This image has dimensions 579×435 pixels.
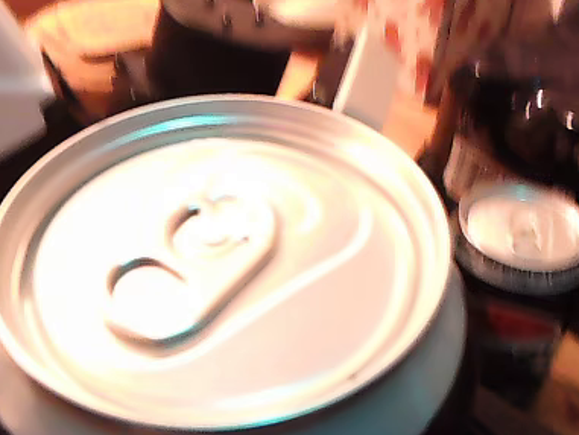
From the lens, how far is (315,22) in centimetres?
66.9

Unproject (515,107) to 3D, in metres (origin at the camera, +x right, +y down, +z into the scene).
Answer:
(0.123, -0.060, 0.394)

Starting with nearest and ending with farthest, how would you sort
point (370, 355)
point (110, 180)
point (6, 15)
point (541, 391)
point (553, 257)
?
point (370, 355)
point (110, 180)
point (6, 15)
point (553, 257)
point (541, 391)

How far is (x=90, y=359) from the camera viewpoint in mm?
65

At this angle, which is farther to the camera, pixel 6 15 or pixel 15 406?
pixel 6 15

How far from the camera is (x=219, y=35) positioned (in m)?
0.269

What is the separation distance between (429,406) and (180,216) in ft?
0.110

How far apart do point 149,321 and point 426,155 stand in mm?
417

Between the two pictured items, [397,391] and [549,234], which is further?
[549,234]

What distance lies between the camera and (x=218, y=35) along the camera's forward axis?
26.9cm

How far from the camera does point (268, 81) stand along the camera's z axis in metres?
0.287

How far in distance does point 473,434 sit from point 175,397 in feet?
0.187

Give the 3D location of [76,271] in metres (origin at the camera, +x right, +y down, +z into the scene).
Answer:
(-0.023, 0.006, 0.073)

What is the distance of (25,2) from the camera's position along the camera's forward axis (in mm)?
767

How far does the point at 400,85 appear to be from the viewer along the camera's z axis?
23.98 inches

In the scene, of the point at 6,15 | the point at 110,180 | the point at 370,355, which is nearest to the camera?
the point at 370,355

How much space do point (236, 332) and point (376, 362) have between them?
0.014 m

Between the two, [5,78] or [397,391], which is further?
[5,78]

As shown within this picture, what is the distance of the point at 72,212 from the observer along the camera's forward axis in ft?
0.263

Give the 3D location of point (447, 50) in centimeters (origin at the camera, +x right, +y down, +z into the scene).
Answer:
(12.6, -13.4, 57.3)

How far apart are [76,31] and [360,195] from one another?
62.3 cm

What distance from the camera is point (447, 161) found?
0.449 m

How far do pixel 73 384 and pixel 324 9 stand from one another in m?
0.680
